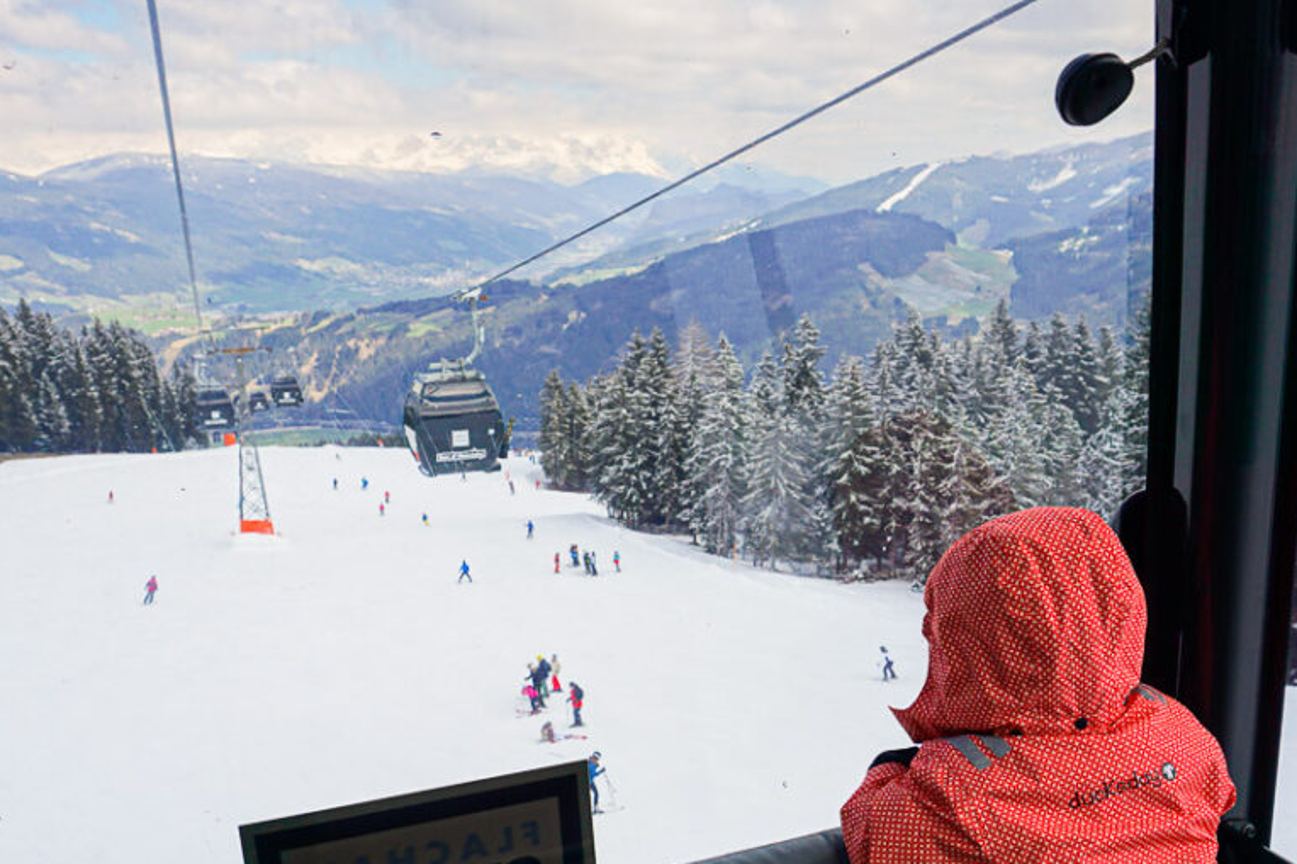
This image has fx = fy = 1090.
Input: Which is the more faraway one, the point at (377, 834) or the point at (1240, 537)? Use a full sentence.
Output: Between the point at (377, 834) and the point at (1240, 537), the greater distance from the camera belongs to the point at (1240, 537).
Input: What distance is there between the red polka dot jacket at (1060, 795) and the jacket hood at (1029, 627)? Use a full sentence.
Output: The distance separating the red polka dot jacket at (1060, 795) and the jacket hood at (1029, 627) is roughly 0.18 metres.
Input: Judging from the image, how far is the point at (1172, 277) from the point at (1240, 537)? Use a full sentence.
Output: distance from the point at (1172, 277) to the point at (1240, 537) is roughly 0.40 metres
